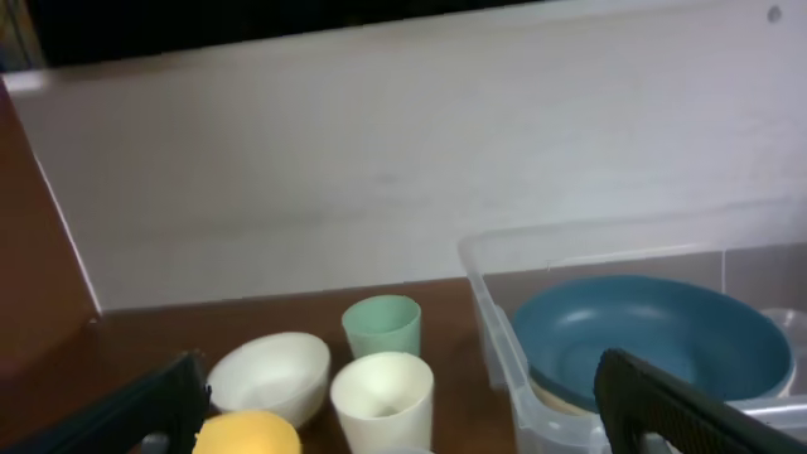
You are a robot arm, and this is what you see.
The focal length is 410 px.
[request] The gripper should line up with the container near [491, 314]; which way should it move sideways?
[reply] Right
[request] In this image, which way should the gripper move vertically to get closer to the white cup? Answer up or down.
[reply] Down
[request] If the white cup near [382, 397] marks the destination, how far should the container near [491, 314] travel left/right, up/down and forward/back as the camera sees it?
[reply] Left 82mm, down 82mm, forward 51mm
